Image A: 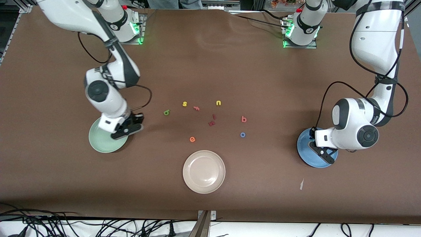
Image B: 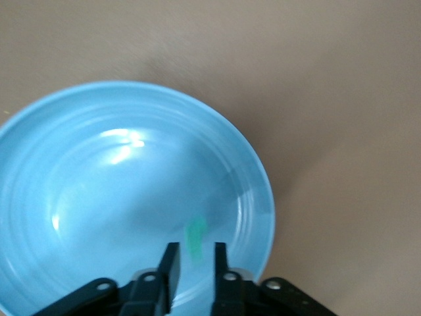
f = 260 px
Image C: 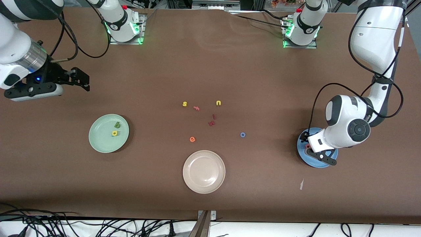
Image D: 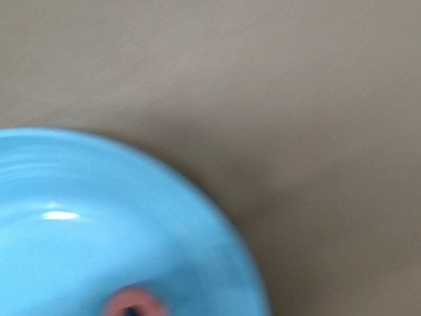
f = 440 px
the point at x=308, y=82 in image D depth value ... 204 mm.
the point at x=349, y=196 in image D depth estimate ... 210 mm.
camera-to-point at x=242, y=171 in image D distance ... 206 mm.
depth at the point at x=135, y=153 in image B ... 180 mm.
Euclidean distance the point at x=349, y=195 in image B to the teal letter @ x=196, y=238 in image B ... 134 mm.
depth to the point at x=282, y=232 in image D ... 209 mm.
